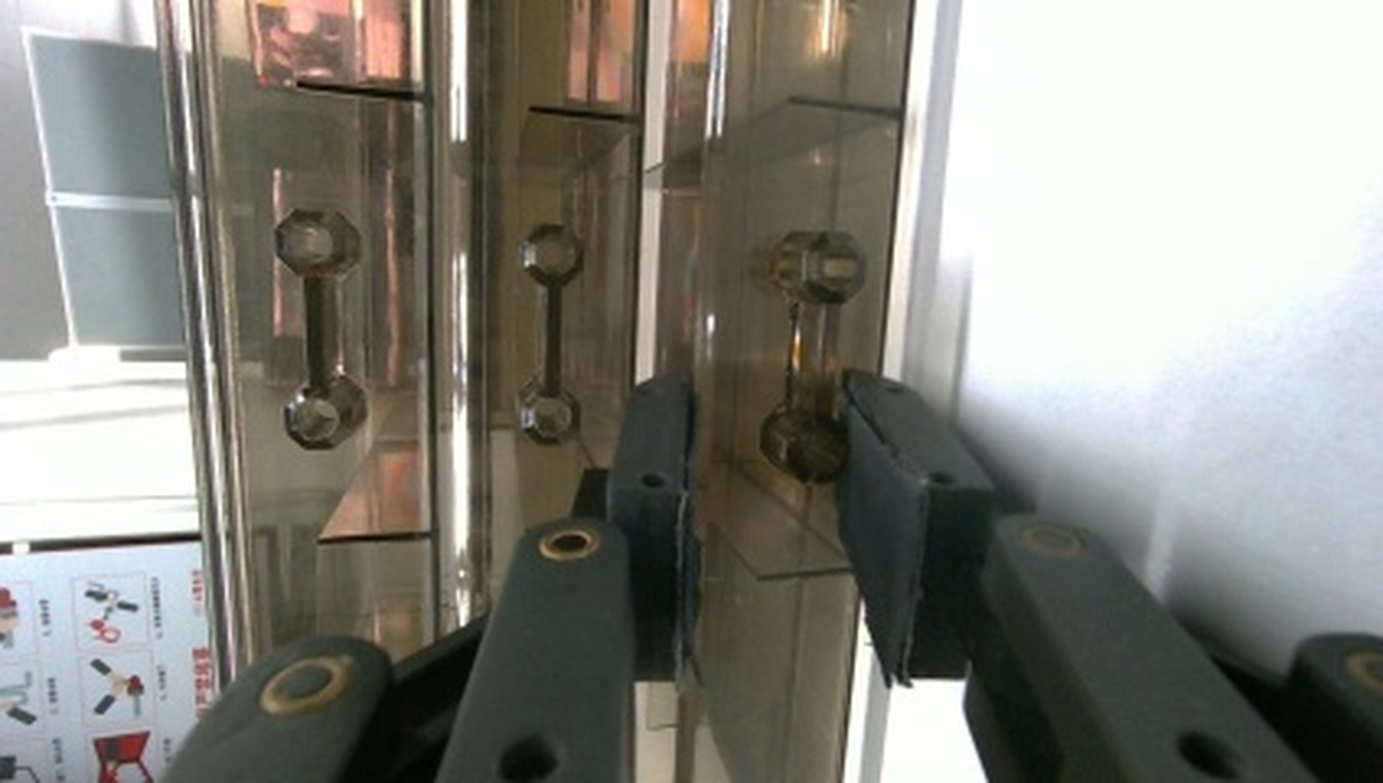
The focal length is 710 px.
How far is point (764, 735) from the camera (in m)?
0.10
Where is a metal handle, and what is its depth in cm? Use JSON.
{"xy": [314, 236], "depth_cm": 9.7}
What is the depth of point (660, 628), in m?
0.07
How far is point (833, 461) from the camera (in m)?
0.09
